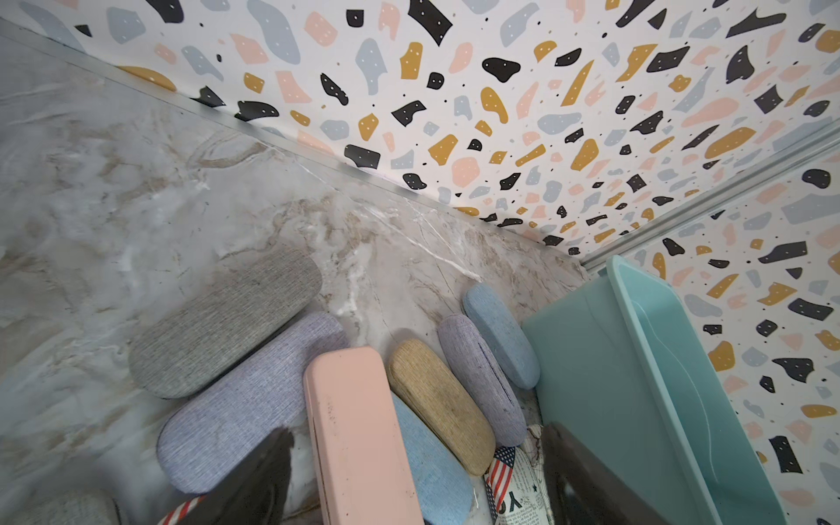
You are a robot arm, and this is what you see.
the grey fabric case at (199,340) width estimate (centimetres): 5.6
the pink case at (363,471) depth from viewpoint (centimetres): 22.4
